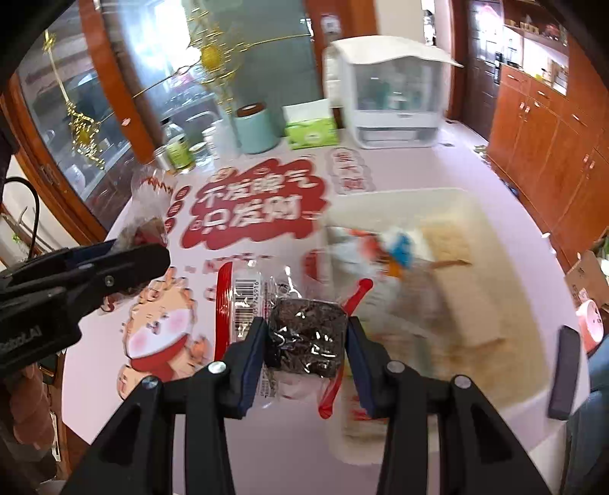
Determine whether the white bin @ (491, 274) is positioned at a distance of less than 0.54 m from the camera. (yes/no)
yes
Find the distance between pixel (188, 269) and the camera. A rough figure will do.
39 cm
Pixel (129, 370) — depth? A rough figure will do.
29 cm
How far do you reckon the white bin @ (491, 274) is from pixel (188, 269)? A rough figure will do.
50 cm
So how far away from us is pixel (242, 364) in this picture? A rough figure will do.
8 cm
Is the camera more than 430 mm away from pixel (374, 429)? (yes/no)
no
